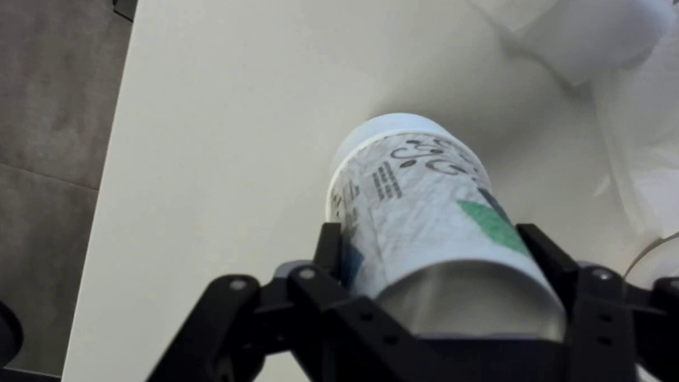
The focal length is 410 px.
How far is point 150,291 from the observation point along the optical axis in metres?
0.33

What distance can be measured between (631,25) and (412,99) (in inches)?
5.52

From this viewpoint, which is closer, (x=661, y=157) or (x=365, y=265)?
(x=365, y=265)

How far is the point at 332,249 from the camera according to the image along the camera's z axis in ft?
0.45

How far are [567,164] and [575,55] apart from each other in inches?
3.32

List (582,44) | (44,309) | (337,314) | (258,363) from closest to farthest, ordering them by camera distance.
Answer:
(337,314) → (258,363) → (582,44) → (44,309)

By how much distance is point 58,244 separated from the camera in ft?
4.43

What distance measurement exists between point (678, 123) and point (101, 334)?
478mm

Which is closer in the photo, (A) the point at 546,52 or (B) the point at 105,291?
(A) the point at 546,52

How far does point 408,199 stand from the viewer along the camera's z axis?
141 millimetres

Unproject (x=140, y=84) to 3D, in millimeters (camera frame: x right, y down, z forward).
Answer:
(-125, -67, 264)

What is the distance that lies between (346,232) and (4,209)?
1.52m

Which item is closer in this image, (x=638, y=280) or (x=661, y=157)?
(x=661, y=157)

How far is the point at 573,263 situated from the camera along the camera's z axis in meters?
0.13

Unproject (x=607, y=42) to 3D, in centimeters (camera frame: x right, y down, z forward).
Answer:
(17.0, -9.4, 25.9)

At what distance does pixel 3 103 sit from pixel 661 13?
144.7 cm

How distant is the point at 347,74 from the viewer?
273mm

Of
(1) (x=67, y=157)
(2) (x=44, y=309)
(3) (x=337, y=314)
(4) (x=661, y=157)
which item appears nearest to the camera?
(3) (x=337, y=314)

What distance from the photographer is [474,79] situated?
11.08 inches

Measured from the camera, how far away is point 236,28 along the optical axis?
0.26 metres

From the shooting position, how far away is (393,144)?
0.19 m

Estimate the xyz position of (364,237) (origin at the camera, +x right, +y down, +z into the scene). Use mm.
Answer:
(8, 15, 136)

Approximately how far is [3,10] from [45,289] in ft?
2.87
